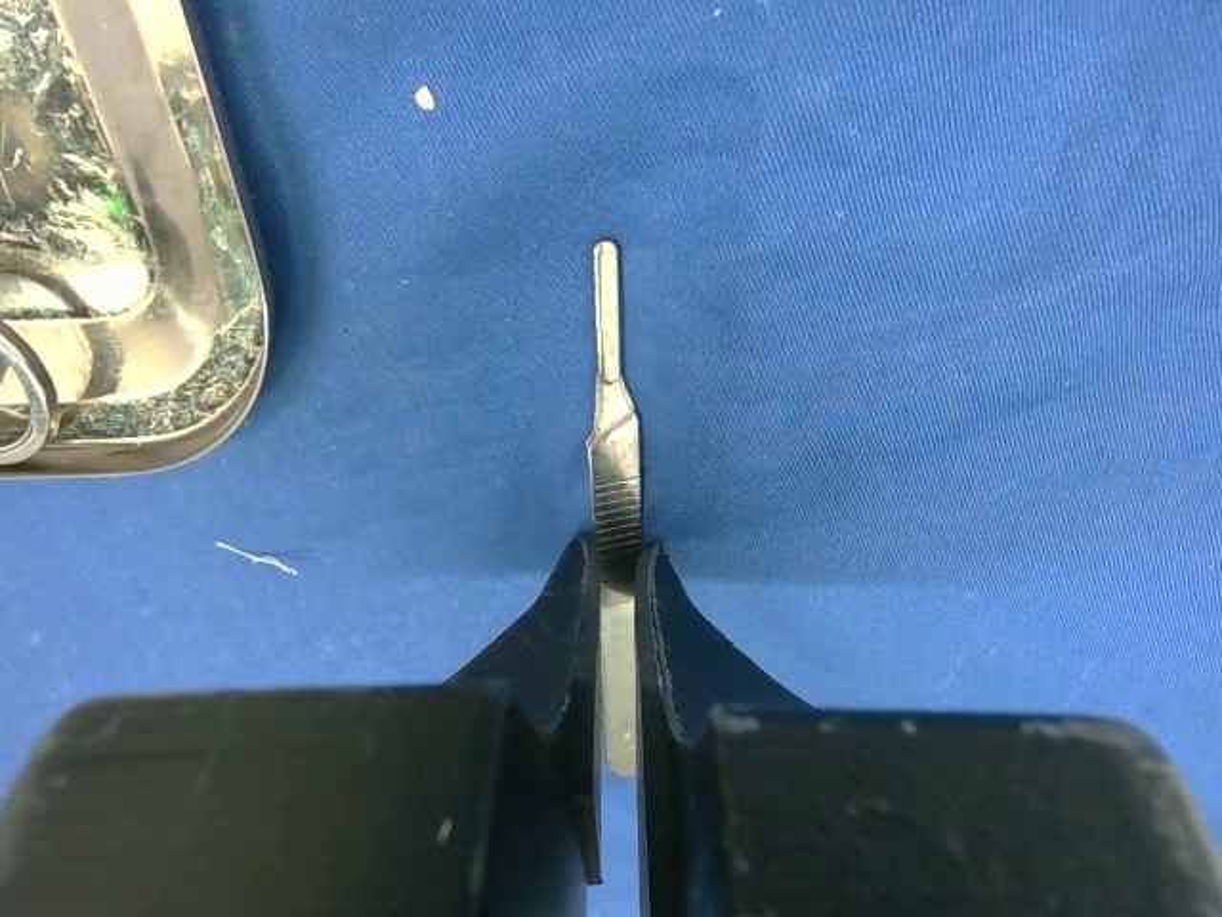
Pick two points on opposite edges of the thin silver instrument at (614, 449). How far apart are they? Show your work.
Real size ~ 7.6 cm
Endpoints: (614, 245), (614, 772)
Size in the image = 772 - 245 = 527 px
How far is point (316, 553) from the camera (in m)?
0.142
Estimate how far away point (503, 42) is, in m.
0.097
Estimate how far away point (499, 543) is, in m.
0.142
